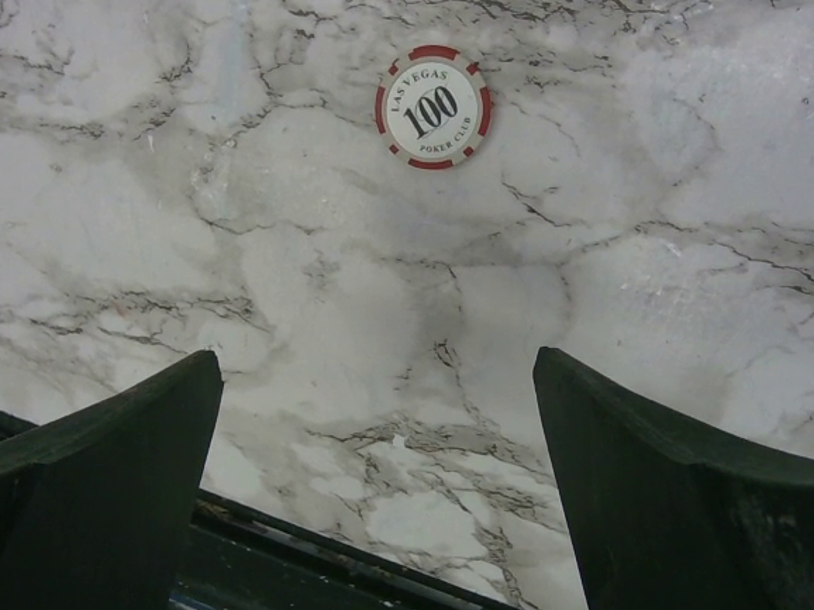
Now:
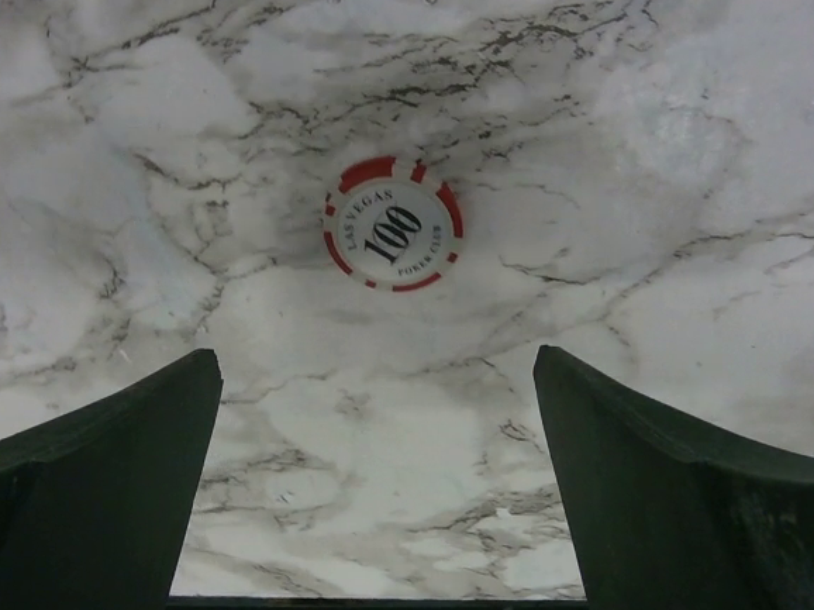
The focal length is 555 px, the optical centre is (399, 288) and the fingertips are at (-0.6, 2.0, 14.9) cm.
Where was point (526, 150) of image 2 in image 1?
[558, 88]
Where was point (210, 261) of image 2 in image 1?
[272, 82]
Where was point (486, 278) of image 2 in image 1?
[484, 189]
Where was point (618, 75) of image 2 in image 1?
[647, 56]
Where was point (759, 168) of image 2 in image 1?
[720, 176]
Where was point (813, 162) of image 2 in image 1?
[759, 188]
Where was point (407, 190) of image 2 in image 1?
[459, 78]
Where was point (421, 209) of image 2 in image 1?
[463, 98]
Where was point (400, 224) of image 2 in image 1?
[441, 104]
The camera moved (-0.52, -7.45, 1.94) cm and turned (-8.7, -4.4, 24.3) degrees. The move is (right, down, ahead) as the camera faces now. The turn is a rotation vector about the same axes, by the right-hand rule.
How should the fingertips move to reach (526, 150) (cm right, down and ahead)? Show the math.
Match in image 1: (558, 88)
Lens distortion: small
Corrected for the turn = (558, 88) rotated by (8.7, 4.4, -24.3) degrees = (493, -80)
Shift in y = -80 - 150 = -230 px
Pixels from centre = -80 - 288 = -368 px
Depth = (focal length * move down - pixels from centre * move ahead) / shift = (555 * (-7.45) - (-368) * 1.94) / (-230) = (-4134.75 - (-713.92)) / (-230) = -3420.83 / (-230) = 14.9 cm
Right of the camera = (x - centre x) * depth / focal length = (526 - 399) * 14.9 / 555 = 3.4 cm
Down from the camera = (y - centre y) * depth / focal length = (150 - 288) * 14.9 / 555 = -3.7 cm
From the fingertips = (right, down, depth) - fingertips = (3.4, -3.7, 14.9) - (-0.6, 2.0, 14.9) = (4.0, -5.7, 0.0) cm
If I closed now, would that point be between the fingertips? no
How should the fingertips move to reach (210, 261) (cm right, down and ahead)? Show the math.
Match in image 1: (272, 82)
Lens distortion: small
Corrected for the turn = (272, 82) rotated by (8.7, 4.4, -24.3) degrees = (215, 55)
Shift in y = 55 - 261 = -206 px
Pixels from centre = 55 - 288 = -233 px
Depth = (focal length * move down - pixels from centre * move ahead) / shift = (555 * (-7.45) - (-233) * 1.94) / (-206) = (-4134.75 - (-452.02)) / (-206) = -3682.73 / (-206) = 17.9 cm
Right of the camera = (x - centre x) * depth / focal length = (210 - 399) * 17.9 / 555 = -6.1 cm
Down from the camera = (y - centre y) * depth / focal length = (261 - 288) * 17.9 / 555 = -0.9 cm
From the fingertips = (right, down, depth) - fingertips = (-6.1, -0.9, 17.9) - (-0.6, 2.0, 14.9) = (-5.5, -2.9, 3.0) cm
If I closed now, would that point be between the fingertips? no
